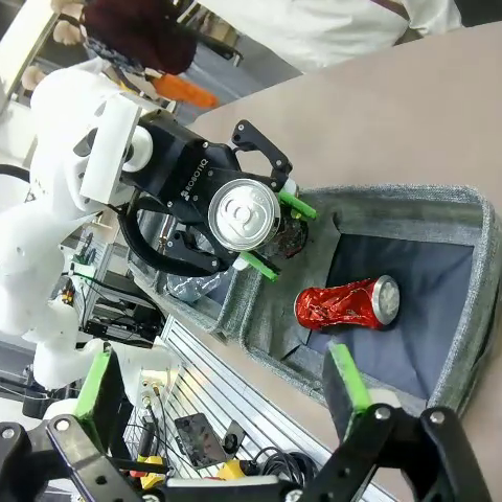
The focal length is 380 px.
Determine whether the silver can is narrower than 0.037 metres.
a) No
b) Yes

a

From where this photo was taken, how far away is the silver can?
a) 0.292 metres
b) 0.091 metres
c) 0.163 metres
d) 0.522 metres

a

For this image, determine the depth of the counter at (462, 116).
a) 0.182 metres
b) 0.770 metres
c) 1.585 metres
d) 0.374 metres

d

